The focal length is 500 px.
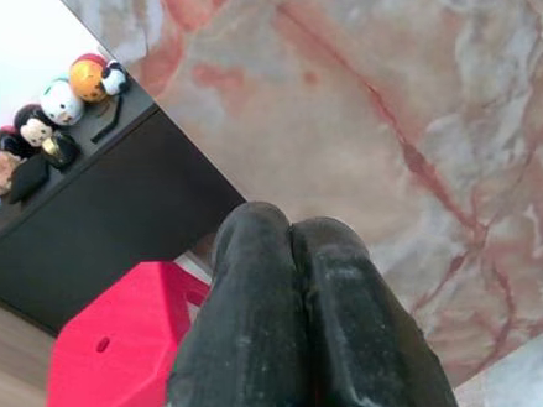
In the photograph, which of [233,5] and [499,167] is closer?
[233,5]

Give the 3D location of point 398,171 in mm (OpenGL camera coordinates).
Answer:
(112, 28, -444)

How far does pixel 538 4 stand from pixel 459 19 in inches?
2.64

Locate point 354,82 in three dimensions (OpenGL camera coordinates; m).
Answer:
(0.065, 0.095, -0.394)

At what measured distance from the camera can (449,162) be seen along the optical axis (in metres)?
0.450

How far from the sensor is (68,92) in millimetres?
1248

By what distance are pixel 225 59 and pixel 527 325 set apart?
1.551ft

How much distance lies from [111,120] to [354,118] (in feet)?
2.522

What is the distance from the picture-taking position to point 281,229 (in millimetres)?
85

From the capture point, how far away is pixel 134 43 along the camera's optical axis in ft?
1.129

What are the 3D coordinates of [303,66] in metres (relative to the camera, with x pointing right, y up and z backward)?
(0.024, 0.104, -0.378)

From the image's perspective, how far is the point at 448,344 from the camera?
573mm

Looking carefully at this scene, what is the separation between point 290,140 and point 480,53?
168 mm

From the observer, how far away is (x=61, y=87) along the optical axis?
1.244 meters

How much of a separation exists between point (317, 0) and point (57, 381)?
72.9 cm

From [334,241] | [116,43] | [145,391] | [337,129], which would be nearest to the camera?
[334,241]

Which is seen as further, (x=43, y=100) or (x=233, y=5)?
(x=43, y=100)

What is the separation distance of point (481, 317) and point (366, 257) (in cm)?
54.6

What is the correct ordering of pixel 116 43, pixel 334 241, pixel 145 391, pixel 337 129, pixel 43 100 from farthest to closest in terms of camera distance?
pixel 43 100 → pixel 145 391 → pixel 337 129 → pixel 116 43 → pixel 334 241

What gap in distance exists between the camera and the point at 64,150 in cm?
105.7

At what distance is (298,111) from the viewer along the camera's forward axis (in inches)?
15.56

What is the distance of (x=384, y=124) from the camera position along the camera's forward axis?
41.7cm

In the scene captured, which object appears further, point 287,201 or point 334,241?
point 287,201
